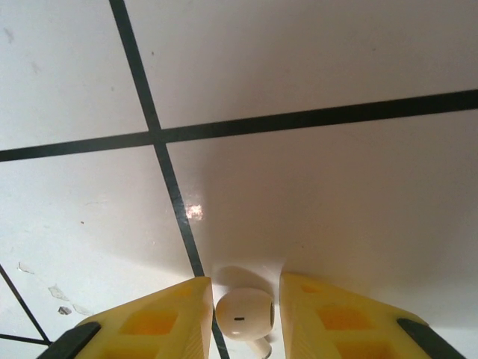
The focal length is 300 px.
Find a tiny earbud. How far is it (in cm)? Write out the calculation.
Pixel: (244, 310)
Edge pixels: (217, 320), (272, 324)
Apparent size = √((272 − 217)² + (324 − 320)²) = 55 px
Physical size ≈ 1.7 cm
Depth = focal length × physical size ÷ apparent size = 300 × 1.7 ÷ 55 = 9.3 cm
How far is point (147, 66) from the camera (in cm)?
7.2
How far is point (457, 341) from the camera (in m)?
0.084
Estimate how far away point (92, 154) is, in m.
0.089
